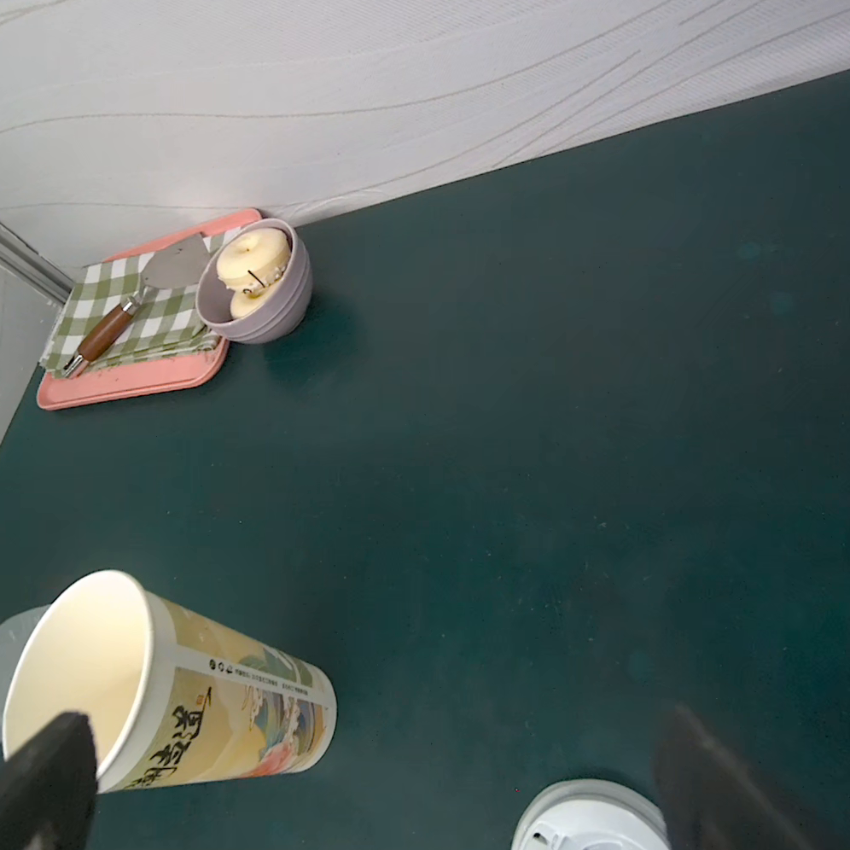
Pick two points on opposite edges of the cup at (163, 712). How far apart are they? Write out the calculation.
Real size ≈ 15.6 cm
Endpoints: (26, 645), (286, 773)
Size in the image = sqrt((286 - 26)^2 + (773 - 645)^2) = 290 px
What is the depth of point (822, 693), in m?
0.27
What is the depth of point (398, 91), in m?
0.51
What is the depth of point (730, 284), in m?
0.38
